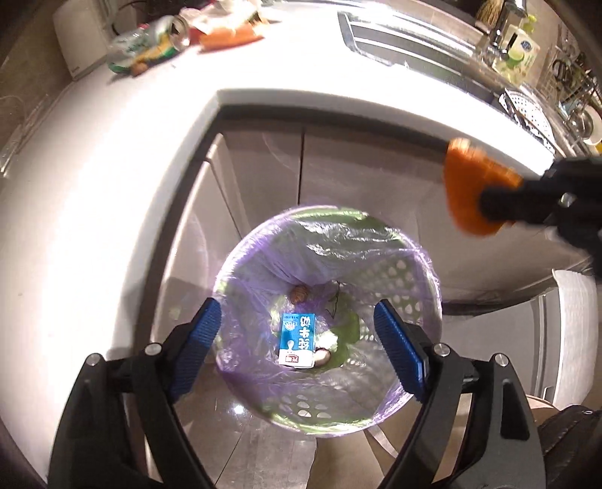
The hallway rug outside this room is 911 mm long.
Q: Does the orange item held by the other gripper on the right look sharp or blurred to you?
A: It looks blurred.
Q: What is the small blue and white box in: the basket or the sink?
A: Basket
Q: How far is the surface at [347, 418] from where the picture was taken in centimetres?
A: 19.8
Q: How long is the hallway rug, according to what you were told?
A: 911 mm
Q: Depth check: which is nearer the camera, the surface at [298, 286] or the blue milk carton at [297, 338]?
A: blue milk carton at [297, 338]
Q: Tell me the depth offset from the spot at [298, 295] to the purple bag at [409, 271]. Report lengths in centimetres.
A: -21.3
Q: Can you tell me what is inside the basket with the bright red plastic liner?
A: The liner is purple, not red; a blue and white box and other small items are inside.
